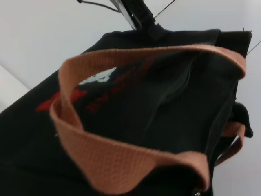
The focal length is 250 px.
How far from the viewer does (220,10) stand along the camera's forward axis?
30.93 inches

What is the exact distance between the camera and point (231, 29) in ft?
2.401

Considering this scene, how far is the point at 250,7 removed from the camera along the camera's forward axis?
2.436ft

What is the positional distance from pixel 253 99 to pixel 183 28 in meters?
0.339

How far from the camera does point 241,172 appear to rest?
53.8 cm

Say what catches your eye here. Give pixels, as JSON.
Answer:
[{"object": "strap", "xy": [123, 155]}, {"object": "bag", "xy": [163, 94]}]

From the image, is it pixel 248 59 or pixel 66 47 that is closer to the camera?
pixel 248 59

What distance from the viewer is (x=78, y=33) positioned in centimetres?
82.7

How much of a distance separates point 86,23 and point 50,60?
0.566 feet

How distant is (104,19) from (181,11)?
0.265 meters

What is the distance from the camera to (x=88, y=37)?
0.846 metres

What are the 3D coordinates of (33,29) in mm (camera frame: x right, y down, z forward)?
(-304, -212, 762)

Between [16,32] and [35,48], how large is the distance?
74 mm

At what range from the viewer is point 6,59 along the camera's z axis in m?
0.769

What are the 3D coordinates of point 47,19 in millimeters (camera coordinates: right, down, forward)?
(-264, -243, 766)

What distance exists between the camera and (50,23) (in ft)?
2.547
